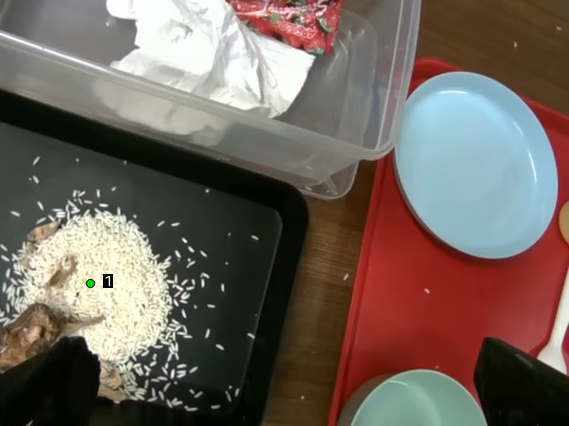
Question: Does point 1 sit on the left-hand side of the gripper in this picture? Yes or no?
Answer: Yes.

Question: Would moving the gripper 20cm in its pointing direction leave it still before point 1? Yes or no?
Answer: No.

